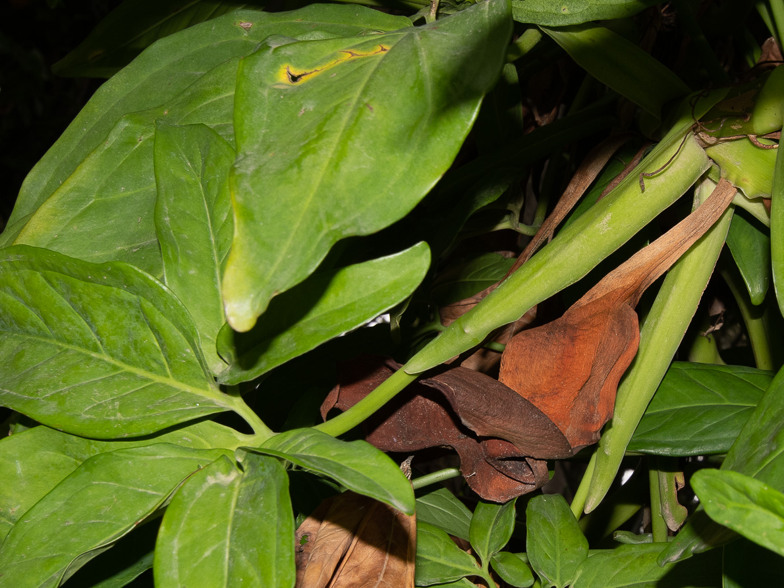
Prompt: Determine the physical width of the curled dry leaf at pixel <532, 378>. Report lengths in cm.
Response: 6.0

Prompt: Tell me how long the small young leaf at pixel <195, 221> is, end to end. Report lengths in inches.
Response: 4.2

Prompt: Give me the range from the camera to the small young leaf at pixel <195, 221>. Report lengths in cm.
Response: 38.1

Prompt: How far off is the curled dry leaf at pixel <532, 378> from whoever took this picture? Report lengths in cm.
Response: 42.4

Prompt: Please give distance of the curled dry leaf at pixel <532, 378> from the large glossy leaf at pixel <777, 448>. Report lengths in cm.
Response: 11.7

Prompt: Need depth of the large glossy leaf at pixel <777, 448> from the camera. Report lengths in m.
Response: 0.357

